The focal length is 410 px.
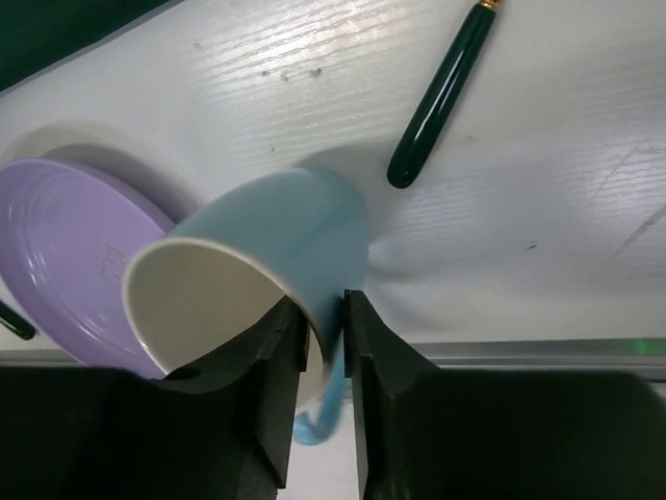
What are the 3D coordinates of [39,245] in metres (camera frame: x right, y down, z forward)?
(-0.234, -0.001, 0.312)

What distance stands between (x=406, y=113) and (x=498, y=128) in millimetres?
41

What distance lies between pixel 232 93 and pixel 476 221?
0.455 feet

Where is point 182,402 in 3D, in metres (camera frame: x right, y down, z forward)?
(-0.021, 0.021, 0.054)

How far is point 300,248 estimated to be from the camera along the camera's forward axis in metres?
0.14

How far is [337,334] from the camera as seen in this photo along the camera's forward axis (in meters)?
0.14

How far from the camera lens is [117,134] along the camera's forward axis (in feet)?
0.80

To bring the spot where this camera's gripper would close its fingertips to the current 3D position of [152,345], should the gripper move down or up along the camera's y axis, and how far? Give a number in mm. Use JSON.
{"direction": "down", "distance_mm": 19}

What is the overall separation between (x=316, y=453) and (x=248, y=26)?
31.2 cm

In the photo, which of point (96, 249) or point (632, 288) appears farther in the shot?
point (96, 249)

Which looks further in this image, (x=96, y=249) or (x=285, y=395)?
(x=96, y=249)

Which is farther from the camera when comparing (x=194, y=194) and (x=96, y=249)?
(x=96, y=249)

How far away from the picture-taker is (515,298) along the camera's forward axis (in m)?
0.21

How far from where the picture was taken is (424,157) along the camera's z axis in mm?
186

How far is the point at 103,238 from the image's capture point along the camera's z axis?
28.9 cm

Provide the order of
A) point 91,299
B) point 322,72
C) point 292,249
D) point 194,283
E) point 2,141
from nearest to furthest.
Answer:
point 292,249 < point 194,283 < point 322,72 < point 2,141 < point 91,299

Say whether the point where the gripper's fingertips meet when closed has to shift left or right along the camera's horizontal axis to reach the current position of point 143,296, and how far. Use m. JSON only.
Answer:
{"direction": "left", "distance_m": 0.068}

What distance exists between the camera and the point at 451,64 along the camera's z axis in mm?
164

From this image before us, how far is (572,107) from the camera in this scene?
0.538ft

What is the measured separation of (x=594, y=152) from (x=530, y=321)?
0.09 m

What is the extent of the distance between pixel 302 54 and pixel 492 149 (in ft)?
0.32

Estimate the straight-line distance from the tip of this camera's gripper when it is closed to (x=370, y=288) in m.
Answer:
0.10

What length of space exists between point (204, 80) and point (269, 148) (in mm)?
47

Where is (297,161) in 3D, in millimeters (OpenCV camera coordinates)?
(-24, -45, 215)

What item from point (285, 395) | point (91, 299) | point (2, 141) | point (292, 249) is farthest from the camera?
point (91, 299)

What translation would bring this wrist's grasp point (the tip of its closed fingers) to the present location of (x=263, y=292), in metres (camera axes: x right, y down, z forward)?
(-0.032, 0.002, 0.046)

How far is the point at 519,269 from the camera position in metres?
0.21
